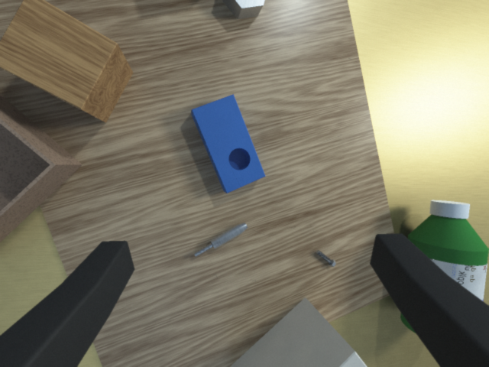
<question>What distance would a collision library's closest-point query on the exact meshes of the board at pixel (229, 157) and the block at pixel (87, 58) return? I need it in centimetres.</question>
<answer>5.4</answer>
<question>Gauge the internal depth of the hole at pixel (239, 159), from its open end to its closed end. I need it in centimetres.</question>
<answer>1.3</answer>
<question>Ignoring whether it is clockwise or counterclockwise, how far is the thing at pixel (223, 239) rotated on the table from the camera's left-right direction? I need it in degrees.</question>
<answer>27</answer>
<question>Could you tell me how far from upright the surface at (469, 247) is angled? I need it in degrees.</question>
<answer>52</answer>
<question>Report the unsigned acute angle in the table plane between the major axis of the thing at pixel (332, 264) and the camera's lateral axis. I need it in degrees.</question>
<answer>39</answer>
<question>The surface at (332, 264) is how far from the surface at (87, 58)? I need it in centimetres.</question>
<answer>25.8</answer>
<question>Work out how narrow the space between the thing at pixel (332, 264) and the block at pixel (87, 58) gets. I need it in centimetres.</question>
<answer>22.0</answer>
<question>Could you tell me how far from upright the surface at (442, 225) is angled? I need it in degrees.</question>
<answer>22</answer>
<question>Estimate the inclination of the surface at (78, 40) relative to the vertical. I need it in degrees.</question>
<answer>90</answer>
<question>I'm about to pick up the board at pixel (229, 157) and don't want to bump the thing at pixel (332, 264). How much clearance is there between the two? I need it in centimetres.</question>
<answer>9.4</answer>
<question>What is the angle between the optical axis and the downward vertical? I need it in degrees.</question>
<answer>14</answer>
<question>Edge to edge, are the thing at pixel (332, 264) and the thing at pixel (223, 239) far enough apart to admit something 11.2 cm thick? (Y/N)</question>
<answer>N</answer>
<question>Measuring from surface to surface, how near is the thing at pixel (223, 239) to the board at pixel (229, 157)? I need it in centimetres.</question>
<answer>3.2</answer>
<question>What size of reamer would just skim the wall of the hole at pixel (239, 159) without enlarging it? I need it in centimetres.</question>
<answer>1.8</answer>
